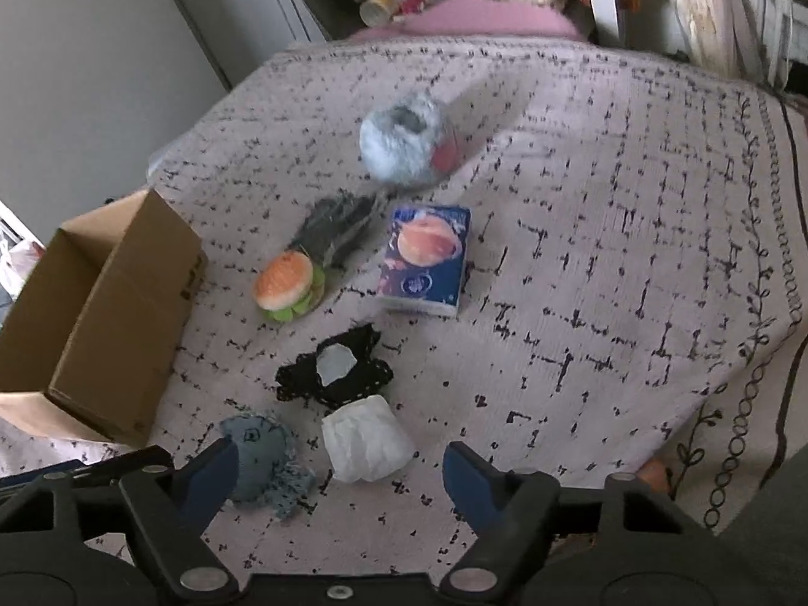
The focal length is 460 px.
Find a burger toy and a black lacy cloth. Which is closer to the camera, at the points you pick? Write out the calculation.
Burger toy: at (287, 286), depth ≈ 30.5 cm
Black lacy cloth: at (333, 372), depth ≈ 26.3 cm
Comparison: 26.3 < 30.5
Closer: black lacy cloth
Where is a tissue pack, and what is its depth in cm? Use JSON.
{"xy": [424, 257], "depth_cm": 27.4}
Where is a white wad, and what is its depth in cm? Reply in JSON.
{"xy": [366, 435], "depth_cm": 23.0}
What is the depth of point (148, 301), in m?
0.329
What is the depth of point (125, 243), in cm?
31.1
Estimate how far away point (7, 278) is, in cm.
116.6
